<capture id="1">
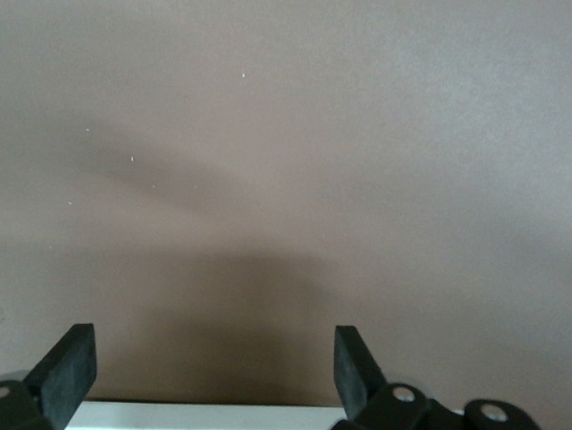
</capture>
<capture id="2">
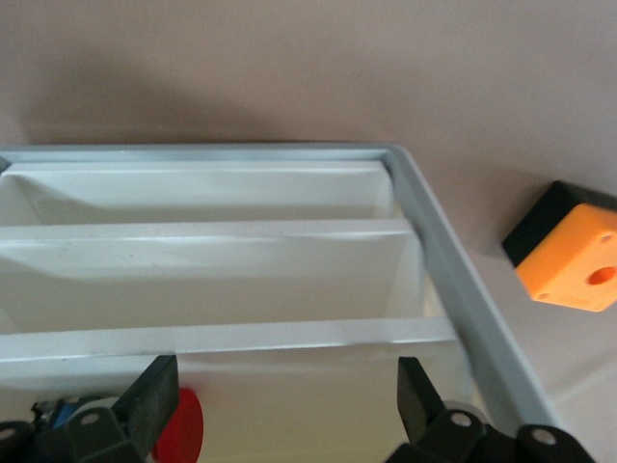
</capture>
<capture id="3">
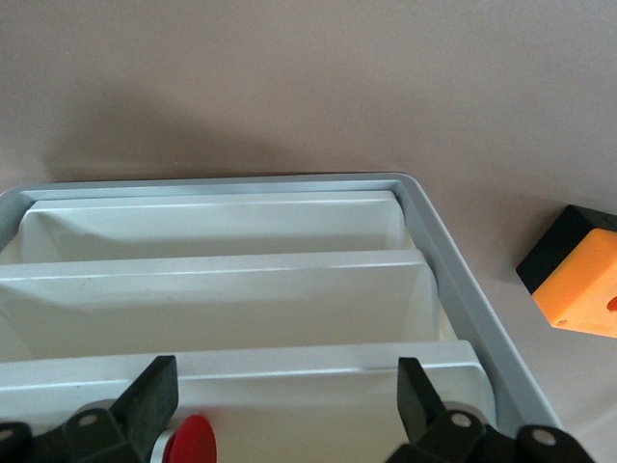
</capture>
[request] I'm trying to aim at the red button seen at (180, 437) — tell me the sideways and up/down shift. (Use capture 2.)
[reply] Left: 5.0 cm; down: 3.0 cm.
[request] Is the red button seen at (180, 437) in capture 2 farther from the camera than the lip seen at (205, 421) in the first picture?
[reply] No.
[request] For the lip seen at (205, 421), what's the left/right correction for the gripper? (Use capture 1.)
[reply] Left: 1.8 cm.
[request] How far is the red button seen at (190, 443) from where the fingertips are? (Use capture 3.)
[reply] 5.2 cm.
